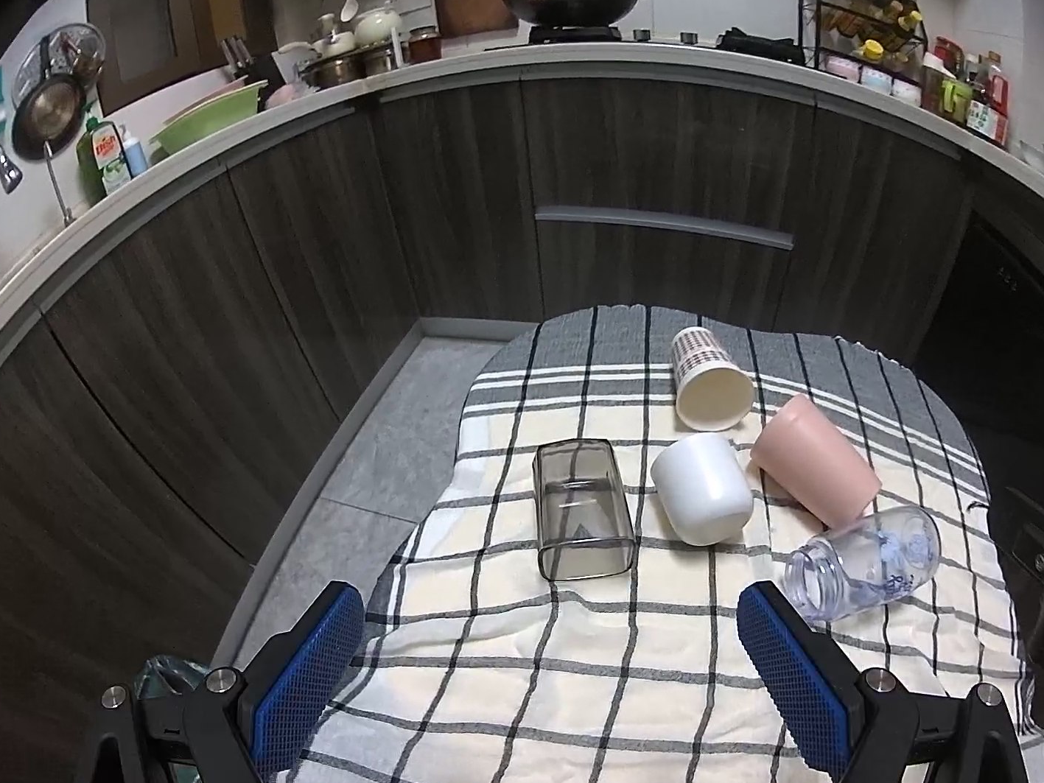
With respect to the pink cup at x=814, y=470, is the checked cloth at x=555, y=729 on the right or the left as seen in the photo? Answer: Left
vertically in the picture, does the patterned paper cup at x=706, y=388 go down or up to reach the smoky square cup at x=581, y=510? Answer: Down
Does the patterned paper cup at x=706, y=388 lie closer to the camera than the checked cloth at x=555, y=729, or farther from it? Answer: Farther
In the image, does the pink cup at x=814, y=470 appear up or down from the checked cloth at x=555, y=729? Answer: Up
